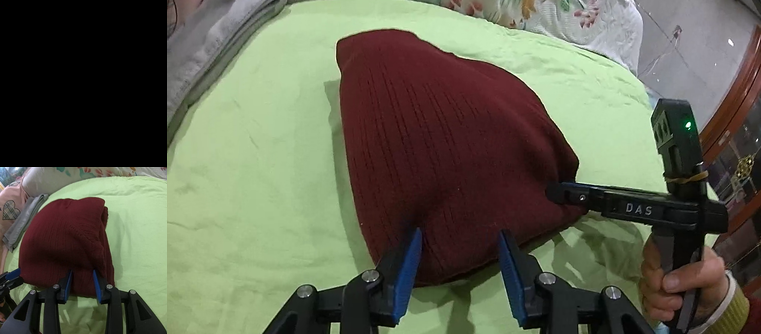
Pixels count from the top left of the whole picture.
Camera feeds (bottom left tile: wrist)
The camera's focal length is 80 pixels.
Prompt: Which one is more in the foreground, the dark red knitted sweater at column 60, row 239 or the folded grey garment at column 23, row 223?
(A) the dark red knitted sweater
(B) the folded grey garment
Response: (A) the dark red knitted sweater

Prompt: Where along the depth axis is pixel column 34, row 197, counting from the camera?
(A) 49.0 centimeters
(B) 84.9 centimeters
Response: (A) 49.0 centimeters

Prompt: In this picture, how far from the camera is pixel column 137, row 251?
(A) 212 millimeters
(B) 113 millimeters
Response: (B) 113 millimeters

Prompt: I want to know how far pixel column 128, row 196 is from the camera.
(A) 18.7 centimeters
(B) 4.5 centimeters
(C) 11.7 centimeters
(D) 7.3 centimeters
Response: (A) 18.7 centimeters

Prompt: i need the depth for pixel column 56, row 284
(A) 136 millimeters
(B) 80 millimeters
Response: (B) 80 millimeters

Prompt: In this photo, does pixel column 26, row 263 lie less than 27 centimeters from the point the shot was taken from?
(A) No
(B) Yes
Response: (B) Yes

